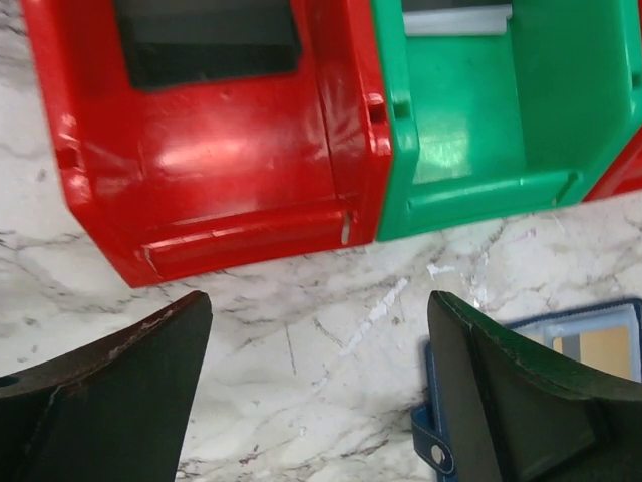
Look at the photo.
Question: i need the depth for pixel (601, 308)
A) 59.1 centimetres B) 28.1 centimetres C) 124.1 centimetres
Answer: B)

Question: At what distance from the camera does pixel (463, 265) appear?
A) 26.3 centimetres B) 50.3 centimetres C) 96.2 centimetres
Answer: A)

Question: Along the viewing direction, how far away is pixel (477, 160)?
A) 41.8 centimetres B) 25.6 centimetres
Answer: B)

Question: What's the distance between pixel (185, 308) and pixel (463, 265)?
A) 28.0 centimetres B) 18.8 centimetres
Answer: B)

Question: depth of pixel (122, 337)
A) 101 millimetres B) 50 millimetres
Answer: A)

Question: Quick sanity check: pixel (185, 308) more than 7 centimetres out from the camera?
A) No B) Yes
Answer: B)

